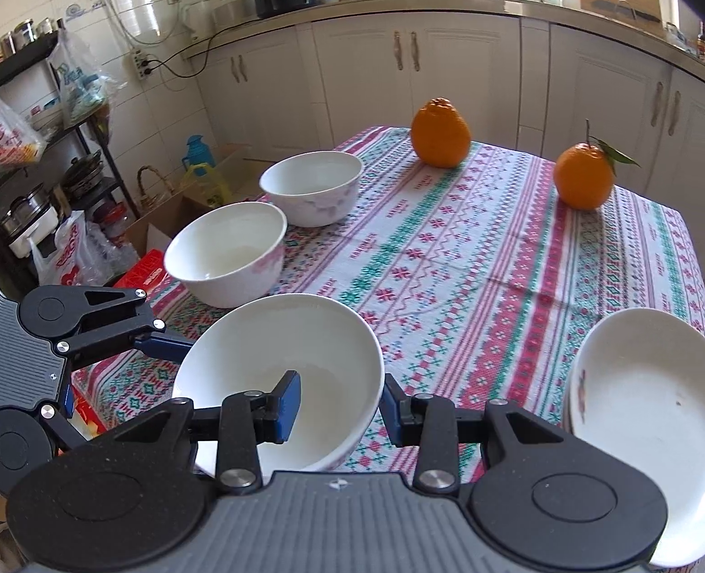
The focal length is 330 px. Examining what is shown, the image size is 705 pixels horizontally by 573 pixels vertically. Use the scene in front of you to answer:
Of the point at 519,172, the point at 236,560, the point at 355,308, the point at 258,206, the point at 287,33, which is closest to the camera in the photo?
the point at 236,560

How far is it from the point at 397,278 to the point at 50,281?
4.044 feet

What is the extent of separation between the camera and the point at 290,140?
1.476 metres

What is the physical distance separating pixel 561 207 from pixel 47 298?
1.608 ft

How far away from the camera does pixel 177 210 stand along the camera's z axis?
3.270 ft

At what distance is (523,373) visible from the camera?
211mm

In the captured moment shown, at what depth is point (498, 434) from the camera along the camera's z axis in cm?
7.1

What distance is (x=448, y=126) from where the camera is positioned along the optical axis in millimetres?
378

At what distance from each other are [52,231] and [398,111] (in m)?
1.358

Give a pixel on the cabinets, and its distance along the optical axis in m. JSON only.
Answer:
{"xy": [413, 78], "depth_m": 0.972}

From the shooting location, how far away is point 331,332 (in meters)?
0.174

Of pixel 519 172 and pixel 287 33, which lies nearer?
pixel 519 172

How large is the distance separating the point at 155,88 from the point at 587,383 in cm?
193.0

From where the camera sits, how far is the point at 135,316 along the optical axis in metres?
0.179

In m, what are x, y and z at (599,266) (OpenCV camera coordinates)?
(0.250, -0.023, 0.274)

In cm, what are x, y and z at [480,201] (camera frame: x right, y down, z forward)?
(14.8, -9.9, 36.4)

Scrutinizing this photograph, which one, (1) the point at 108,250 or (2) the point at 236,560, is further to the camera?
(1) the point at 108,250

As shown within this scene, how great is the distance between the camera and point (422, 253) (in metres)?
0.309
